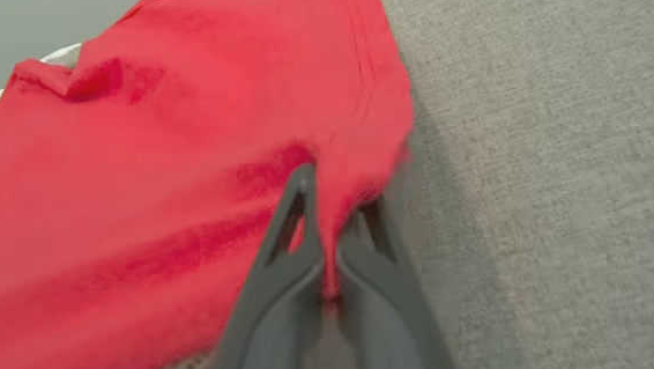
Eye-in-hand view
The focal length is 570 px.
Is distance camera to the spot at [644, 341] smaller than 8.6 cm? Yes or no? -> No
How far away does the spot at [530, 110] sit from the point where this was shot? -> 20 cm
What is the distance between the camera and the spot at [503, 19]? -> 24 cm
Using depth, how far is the spot at [503, 19] from the spot at [530, 110]? -> 6 cm
